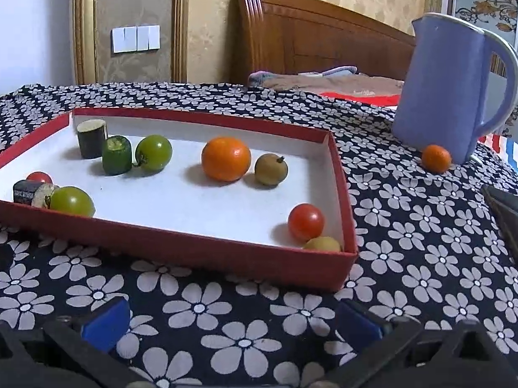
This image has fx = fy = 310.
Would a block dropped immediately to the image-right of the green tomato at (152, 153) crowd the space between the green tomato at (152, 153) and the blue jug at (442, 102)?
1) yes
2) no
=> 1
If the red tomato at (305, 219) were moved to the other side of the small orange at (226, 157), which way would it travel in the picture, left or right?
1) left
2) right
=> 1
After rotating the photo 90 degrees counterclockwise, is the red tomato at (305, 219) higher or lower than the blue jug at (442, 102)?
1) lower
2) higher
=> 1
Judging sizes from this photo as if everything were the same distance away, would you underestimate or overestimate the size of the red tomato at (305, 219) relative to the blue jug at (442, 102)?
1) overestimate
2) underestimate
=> 1
